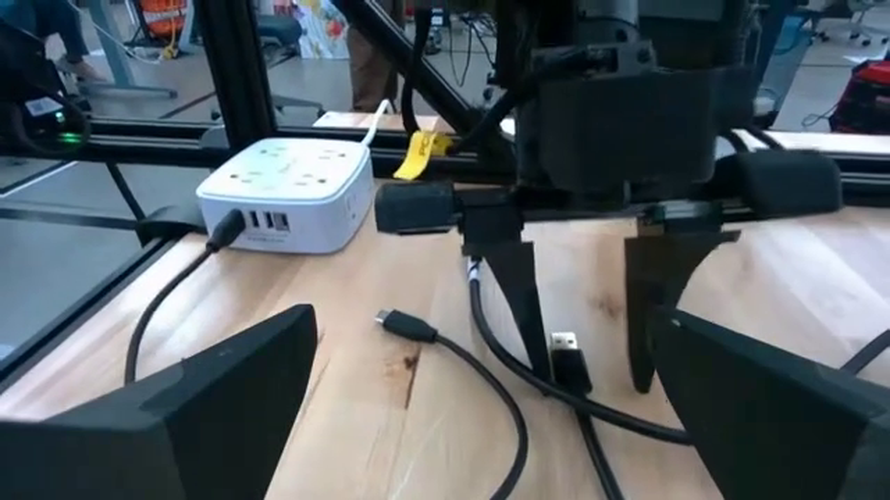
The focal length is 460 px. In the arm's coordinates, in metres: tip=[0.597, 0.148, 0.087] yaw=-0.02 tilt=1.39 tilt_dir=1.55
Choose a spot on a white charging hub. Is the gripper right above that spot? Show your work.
White charging hub: pixel (289, 195)
Where the gripper would land: below the image
Gap right in the image ≈ -0.107 m
Gap up in the image ≈ 0.176 m
Image right, in the arm's axes = (cos(yaw), sin(yaw)) = (cos(-0.02), sin(-0.02)) = (1.000, -0.020)
Image up, in the arm's axes = (-sin(yaw), cos(yaw)) = (0.020, 1.000)
Move = gap right × image right + gap up × image up = -0.107 × (1.000, -0.020) + 0.176 × (0.020, 1.000) = (-0.103, 0.178) m
Target = tip + move = (0.597, 0.148) + (-0.103, 0.178) = (0.494, 0.326) m
Length of the move = √((-0.103)² + 0.178²) = 0.206 m
Lined up (within 0.02 m)? 0.206 ≥ 0.02, so no
